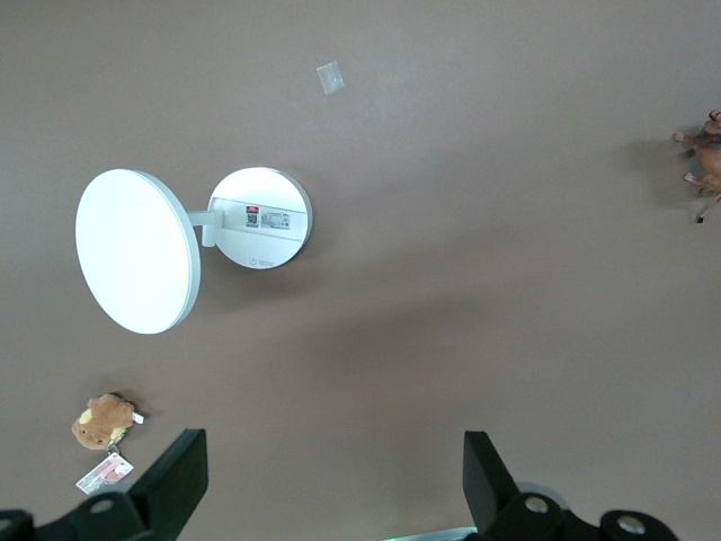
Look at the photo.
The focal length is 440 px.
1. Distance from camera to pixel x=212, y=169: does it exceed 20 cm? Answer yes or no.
yes
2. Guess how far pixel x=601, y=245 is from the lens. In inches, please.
about 20.9 in
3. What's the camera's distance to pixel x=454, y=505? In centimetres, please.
about 62.8 cm
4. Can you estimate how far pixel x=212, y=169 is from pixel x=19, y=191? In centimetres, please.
about 24.7 cm
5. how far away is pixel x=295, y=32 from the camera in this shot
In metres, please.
about 0.484 m
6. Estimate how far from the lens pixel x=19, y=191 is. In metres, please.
about 0.538 m
